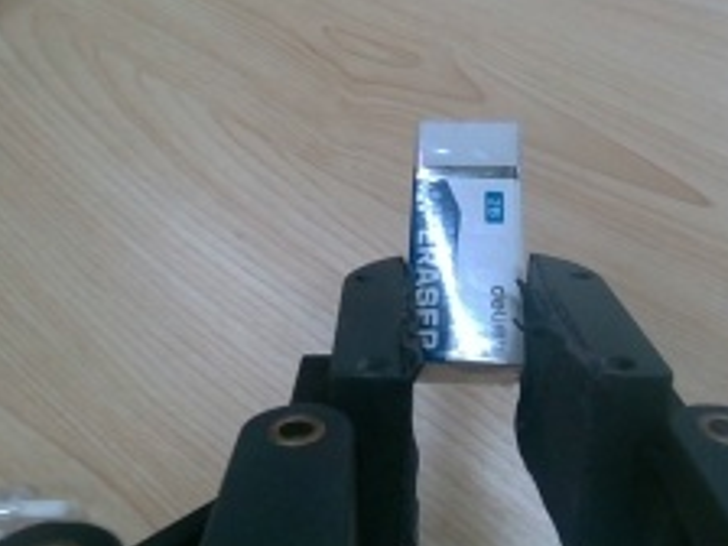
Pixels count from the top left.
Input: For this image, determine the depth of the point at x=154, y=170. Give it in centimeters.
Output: 21.1 cm
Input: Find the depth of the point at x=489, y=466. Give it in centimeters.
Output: 15.9 cm
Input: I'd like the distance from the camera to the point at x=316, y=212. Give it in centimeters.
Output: 19.8 cm
